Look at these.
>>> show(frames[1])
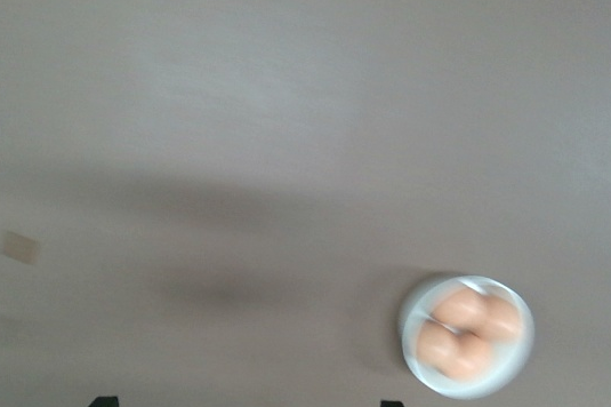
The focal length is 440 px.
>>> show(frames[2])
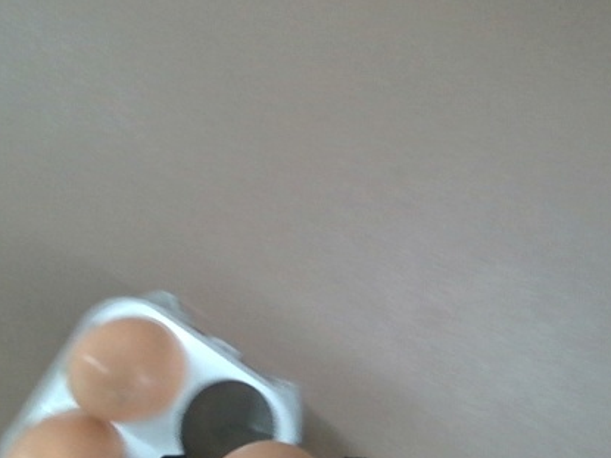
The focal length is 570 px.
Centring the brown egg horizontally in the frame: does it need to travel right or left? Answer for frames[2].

right

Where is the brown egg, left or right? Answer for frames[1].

right

